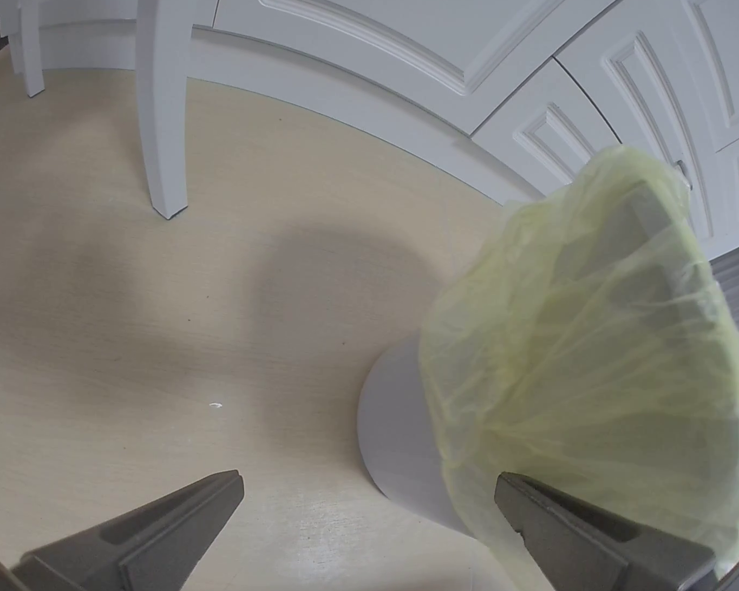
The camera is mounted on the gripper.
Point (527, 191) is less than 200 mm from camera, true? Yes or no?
no
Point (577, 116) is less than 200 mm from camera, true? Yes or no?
no
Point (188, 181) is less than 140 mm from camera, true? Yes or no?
no
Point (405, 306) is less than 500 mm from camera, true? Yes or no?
yes
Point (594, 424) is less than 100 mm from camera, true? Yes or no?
yes
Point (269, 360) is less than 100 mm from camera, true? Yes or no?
no
